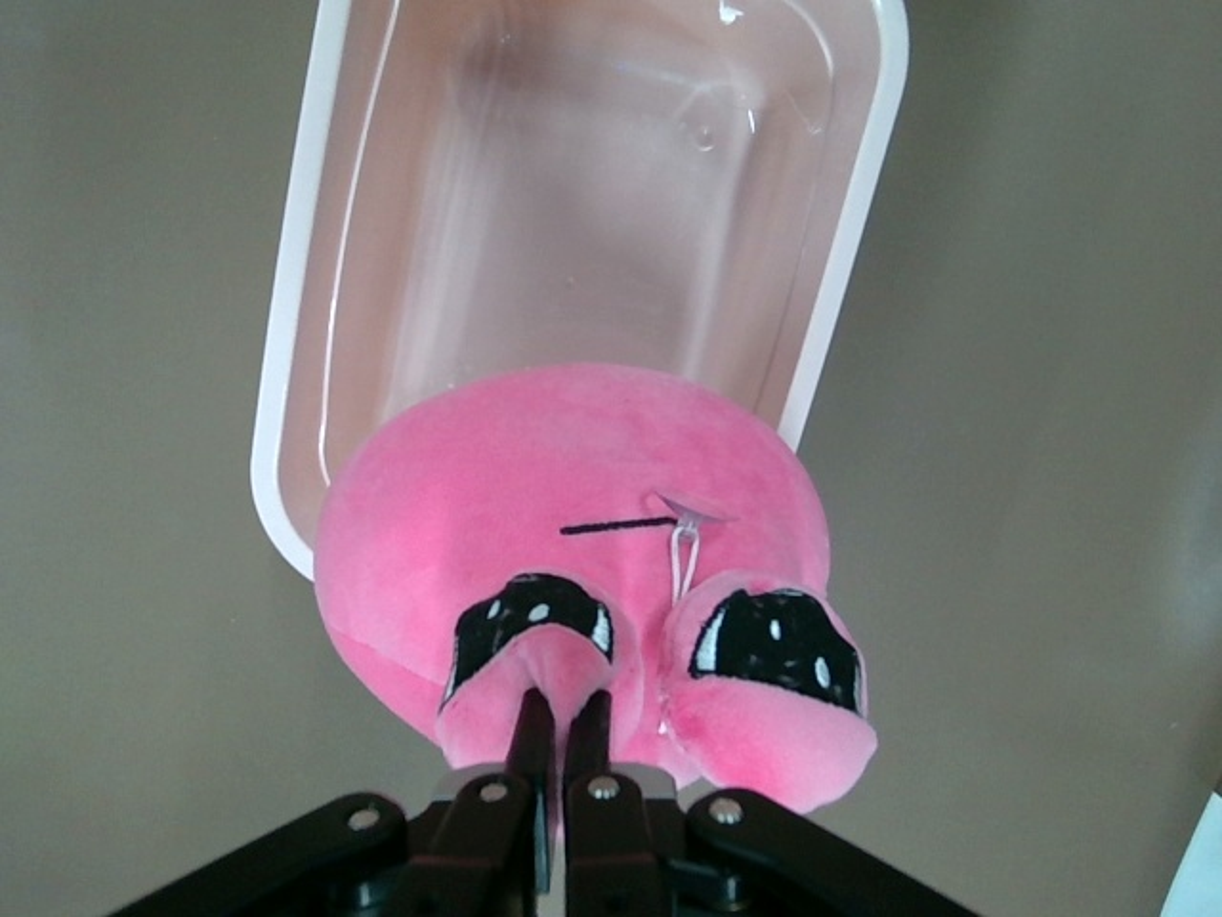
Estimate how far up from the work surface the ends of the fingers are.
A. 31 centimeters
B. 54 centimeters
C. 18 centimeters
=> A. 31 centimeters
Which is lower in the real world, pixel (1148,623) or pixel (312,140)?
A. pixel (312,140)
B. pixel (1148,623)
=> B. pixel (1148,623)
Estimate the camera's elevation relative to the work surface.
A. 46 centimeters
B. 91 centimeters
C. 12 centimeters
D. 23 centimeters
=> A. 46 centimeters
